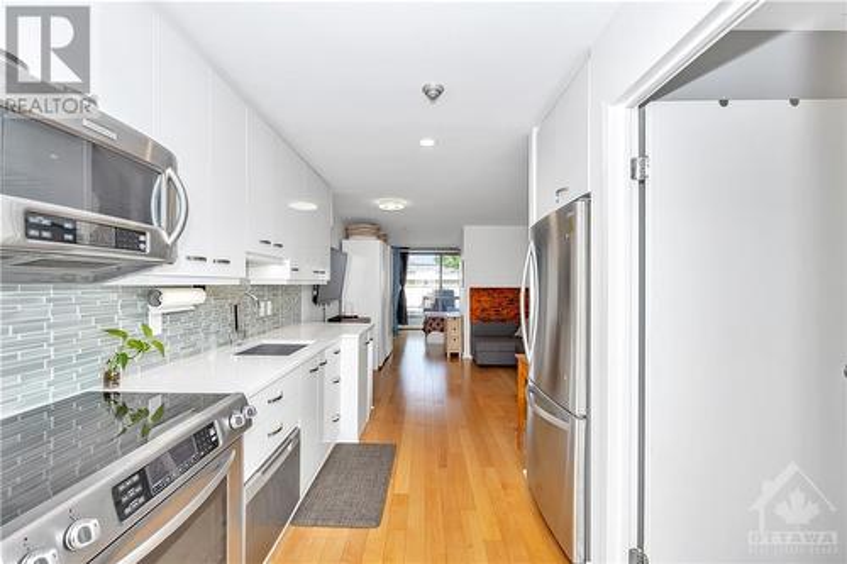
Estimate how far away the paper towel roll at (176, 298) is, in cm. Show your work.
Edge pixels: (147, 299), (206, 298)
Real span ≈ 28.8 cm
Span in pixels = √((206 − 147)² + (299 − 298)²) = 59 px
Focal length ≈ 400 px
Distance = focal length × real span ÷ span in pixels = 400 × 28.8 ÷ 59 = 195.3 cm
